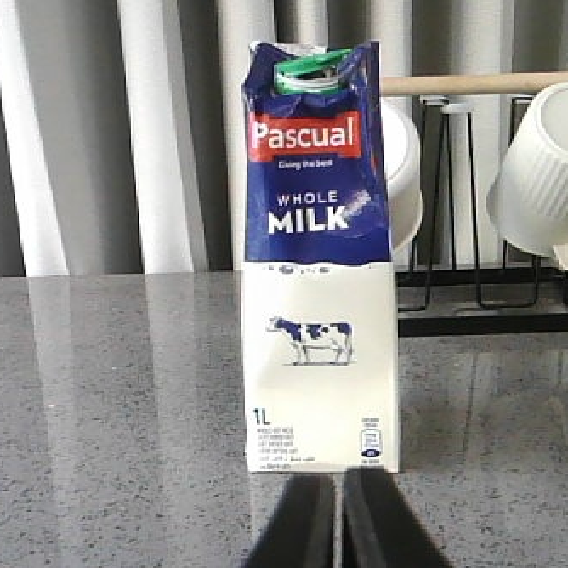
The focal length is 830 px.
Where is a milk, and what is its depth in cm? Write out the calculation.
Location: (320, 257)
Endpoints: (245, 259), (391, 255)
Apparent size = √((391 − 245)² + (259 − 255)²) = 146 px
Actual size ≈ 6.5 cm
Depth = focal length × actual size / apparent size = 830 × 6.5 / 146 = 37.0 cm
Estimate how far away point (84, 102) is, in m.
0.74
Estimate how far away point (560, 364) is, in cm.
53.7
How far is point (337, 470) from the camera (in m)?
0.40
